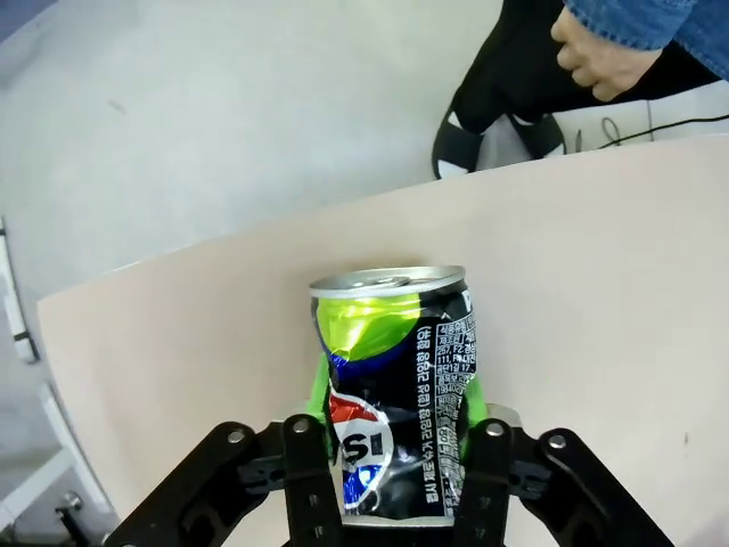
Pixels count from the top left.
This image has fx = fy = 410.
> Which one is less deep in the scene, point (89, 255) or point (579, 184)?
point (579, 184)
> What distance is point (622, 272) from the camera at? [centimetres]
about 14.8 centimetres
> is point (134, 271) further away than 36 centimetres from cam
no
> Tell me the distance between the camera and point (260, 263). [centimetres]
about 14.6 centimetres
> In this picture, how far from the camera is point (499, 205)? [centimetres]
about 14.5 centimetres
